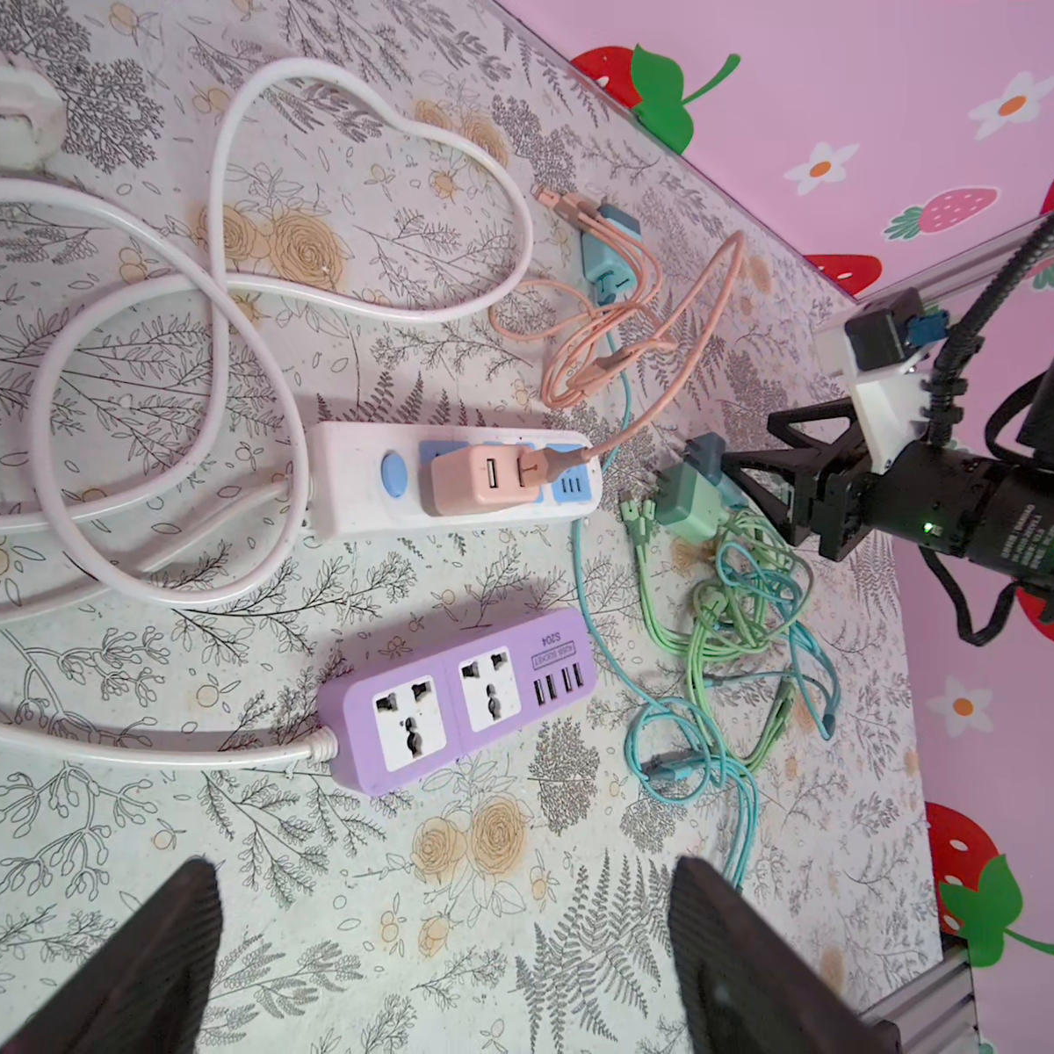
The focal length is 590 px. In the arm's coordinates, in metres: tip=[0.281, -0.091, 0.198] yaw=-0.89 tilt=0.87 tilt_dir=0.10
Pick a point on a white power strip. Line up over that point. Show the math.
White power strip: at (371, 480)
Spot straight below the gripper: (197, 775)
Gap right in the picture: about 0.061 m
Gap up in the picture: about 0.124 m
Picture right, in the arm's axes = (cos(yaw), sin(yaw)) = (cos(-0.89), sin(-0.89)) = (0.629, -0.777)
Picture up, in the arm's axes = (-sin(yaw), cos(yaw)) = (0.777, 0.629)
Move = gap right * picture right + gap up * picture up = 0.061 * (0.629, -0.777) + 0.124 * (0.777, 0.629) = (0.135, 0.031) m
New position = tip + move = (0.281, -0.091) + (0.135, 0.031) = (0.416, -0.060) m
Distance to move = sqrt(0.135^2 + 0.031^2) = 0.139 m
Lined up already (within 0.02 m)? 0.139 >= 0.02, so no
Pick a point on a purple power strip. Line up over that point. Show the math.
Purple power strip: at (377, 708)
Spot straight below the gripper: (197, 775)
Gap right in the picture: about 0.069 m
Gap up in the picture: about 0.025 m
Picture right, in the arm's axes = (cos(yaw), sin(yaw)) = (cos(-0.89), sin(-0.89)) = (0.629, -0.777)
Picture up, in the arm's axes = (-sin(yaw), cos(yaw)) = (0.777, 0.629)
Move = gap right * picture right + gap up * picture up = 0.069 * (0.629, -0.777) + 0.025 * (0.777, 0.629) = (0.063, -0.038) m
New position = tip + move = (0.281, -0.091) + (0.063, -0.038) = (0.344, -0.129) m
Distance to move = sqrt(0.063^2 + (-0.038)^2) = 0.074 m
Lined up already (within 0.02 m)? 0.074 >= 0.02, so no
